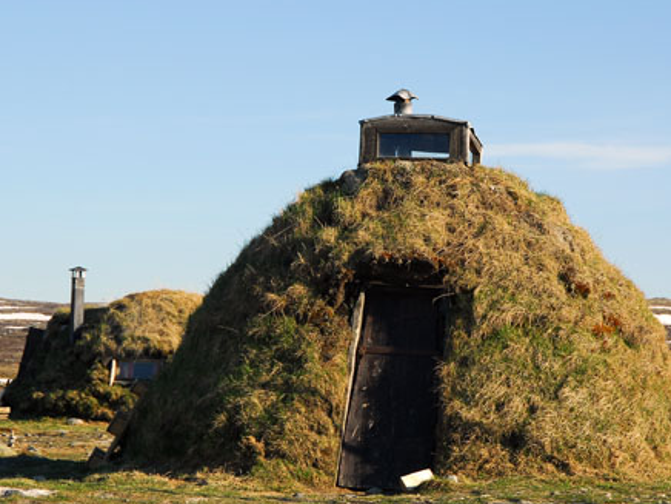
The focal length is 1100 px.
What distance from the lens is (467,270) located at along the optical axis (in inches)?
726

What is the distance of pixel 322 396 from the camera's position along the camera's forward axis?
17.6m

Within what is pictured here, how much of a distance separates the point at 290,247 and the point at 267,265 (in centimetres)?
55

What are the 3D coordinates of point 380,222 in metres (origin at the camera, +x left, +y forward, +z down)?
(-0.79, 19.09, -0.51)

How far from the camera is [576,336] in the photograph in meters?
18.0

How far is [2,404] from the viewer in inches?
1543

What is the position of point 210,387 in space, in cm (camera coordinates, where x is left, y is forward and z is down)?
(210, 1852, 227)

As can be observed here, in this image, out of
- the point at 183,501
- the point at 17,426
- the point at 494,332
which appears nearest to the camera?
the point at 183,501

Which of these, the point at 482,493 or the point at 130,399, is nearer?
the point at 482,493

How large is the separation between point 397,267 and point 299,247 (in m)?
2.06

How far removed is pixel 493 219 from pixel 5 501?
9418mm

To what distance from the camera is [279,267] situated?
19.7m

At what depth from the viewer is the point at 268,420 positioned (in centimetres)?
1742

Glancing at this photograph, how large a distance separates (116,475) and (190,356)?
308 centimetres

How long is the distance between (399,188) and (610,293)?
422 centimetres

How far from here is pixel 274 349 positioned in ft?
60.2

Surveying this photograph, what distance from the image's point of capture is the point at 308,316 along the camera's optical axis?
18.6 meters

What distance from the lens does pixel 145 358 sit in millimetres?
38073

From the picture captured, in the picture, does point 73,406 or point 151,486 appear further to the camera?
point 73,406

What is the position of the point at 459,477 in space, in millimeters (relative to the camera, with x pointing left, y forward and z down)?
(-1863, 16488, 3380)

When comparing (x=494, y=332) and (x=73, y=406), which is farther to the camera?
(x=73, y=406)

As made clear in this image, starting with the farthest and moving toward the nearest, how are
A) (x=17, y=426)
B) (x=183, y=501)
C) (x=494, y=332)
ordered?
(x=17, y=426) > (x=494, y=332) > (x=183, y=501)

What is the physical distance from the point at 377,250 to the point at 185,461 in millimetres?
4677
